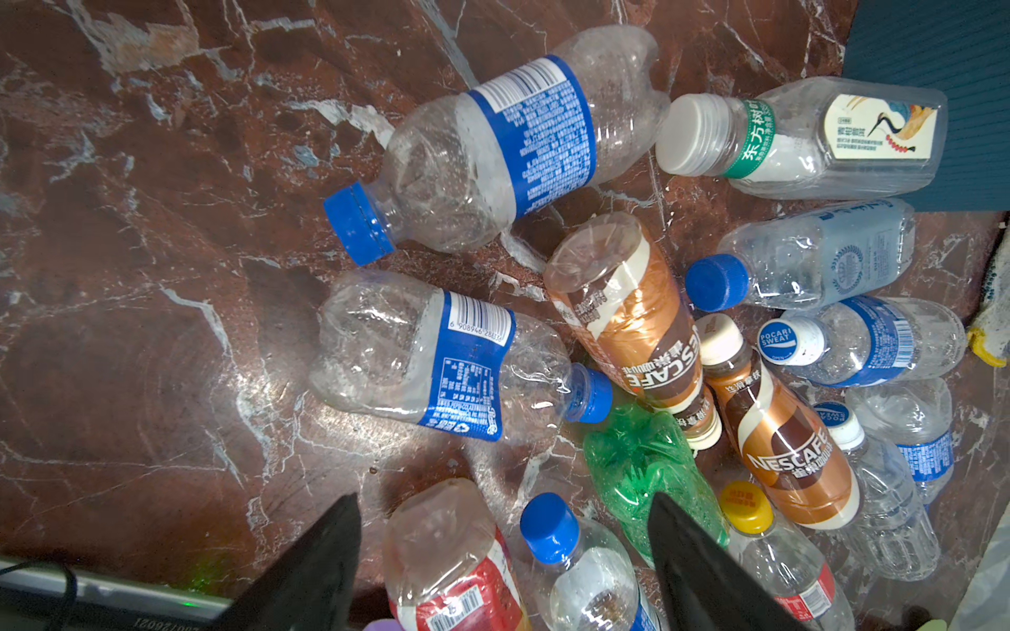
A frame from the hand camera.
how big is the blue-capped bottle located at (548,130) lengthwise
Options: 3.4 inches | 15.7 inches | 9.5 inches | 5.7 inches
5.7 inches
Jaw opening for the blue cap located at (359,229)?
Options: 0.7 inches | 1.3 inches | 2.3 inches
0.7 inches
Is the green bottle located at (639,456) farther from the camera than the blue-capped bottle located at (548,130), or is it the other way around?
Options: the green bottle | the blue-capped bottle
the green bottle
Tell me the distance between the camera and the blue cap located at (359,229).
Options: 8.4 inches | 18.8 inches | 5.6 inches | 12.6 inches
5.6 inches
